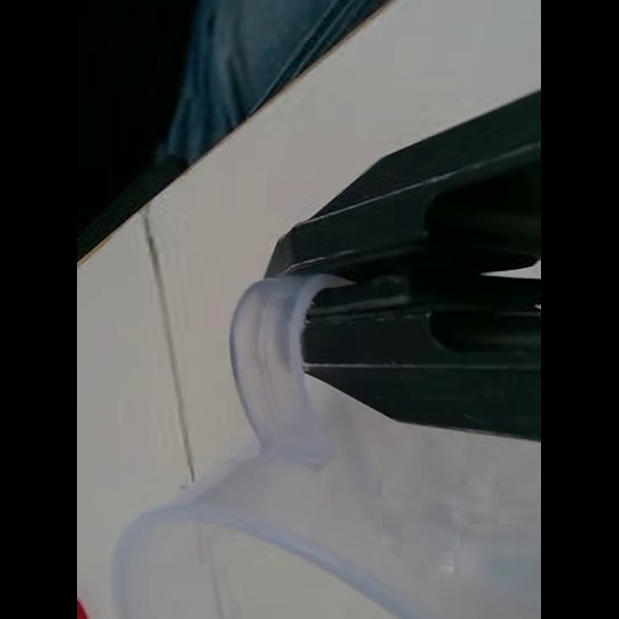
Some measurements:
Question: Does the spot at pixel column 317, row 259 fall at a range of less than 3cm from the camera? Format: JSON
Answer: {"result": false}

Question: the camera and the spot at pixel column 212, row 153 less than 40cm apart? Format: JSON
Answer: {"result": true}

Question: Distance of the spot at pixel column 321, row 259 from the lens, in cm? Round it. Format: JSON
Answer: {"result_cm": 7}

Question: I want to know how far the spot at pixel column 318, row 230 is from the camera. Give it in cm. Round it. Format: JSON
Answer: {"result_cm": 7}

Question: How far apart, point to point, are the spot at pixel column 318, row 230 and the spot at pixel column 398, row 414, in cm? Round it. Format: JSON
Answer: {"result_cm": 3}

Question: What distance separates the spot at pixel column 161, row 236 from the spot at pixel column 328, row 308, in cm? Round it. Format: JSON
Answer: {"result_cm": 23}

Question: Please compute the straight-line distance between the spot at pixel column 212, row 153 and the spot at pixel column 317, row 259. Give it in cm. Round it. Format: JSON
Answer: {"result_cm": 21}

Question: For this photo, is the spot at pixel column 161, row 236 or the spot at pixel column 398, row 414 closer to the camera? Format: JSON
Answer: {"result": "spot at pixel column 398, row 414"}

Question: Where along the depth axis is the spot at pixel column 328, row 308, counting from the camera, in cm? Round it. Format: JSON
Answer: {"result_cm": 7}

